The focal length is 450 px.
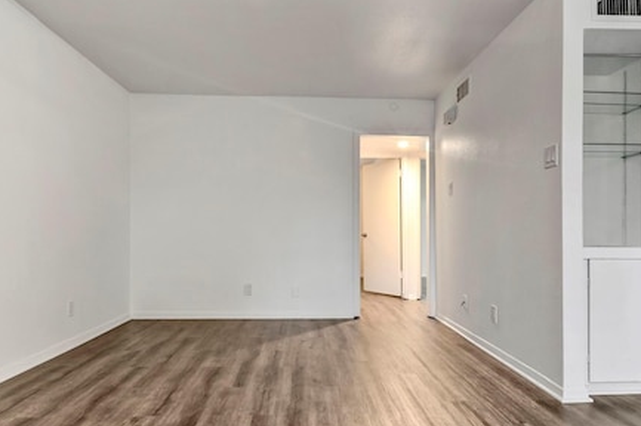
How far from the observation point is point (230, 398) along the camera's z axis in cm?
256

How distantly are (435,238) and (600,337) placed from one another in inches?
102

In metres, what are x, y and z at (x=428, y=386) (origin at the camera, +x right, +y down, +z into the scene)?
(0.67, 1.08, 2.77)

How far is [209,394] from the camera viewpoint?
8.66ft

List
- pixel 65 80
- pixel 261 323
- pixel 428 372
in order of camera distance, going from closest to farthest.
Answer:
pixel 428 372 → pixel 65 80 → pixel 261 323

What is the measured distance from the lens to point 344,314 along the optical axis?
5.15m

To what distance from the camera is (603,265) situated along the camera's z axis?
262cm

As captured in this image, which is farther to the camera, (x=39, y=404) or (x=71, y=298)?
(x=71, y=298)

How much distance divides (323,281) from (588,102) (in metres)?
3.13

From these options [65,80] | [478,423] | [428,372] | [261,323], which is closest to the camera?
[478,423]

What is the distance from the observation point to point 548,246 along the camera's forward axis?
2732 mm

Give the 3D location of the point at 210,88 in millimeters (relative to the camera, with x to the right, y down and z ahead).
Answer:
(-1177, -1343, 4909)

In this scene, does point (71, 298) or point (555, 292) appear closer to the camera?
point (555, 292)

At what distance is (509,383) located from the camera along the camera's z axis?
283 cm

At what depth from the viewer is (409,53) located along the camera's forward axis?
3914mm

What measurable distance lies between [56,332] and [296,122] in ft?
10.4

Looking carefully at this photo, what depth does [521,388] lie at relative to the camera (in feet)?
9.01

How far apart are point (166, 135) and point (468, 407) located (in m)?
4.22

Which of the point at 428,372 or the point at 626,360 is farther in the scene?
the point at 428,372

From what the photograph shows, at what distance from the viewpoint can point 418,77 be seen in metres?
4.53

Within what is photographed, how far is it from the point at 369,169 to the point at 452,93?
3.06 meters

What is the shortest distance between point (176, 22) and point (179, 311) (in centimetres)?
309

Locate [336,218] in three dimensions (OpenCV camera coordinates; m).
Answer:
(0.19, 0.06, 5.21)
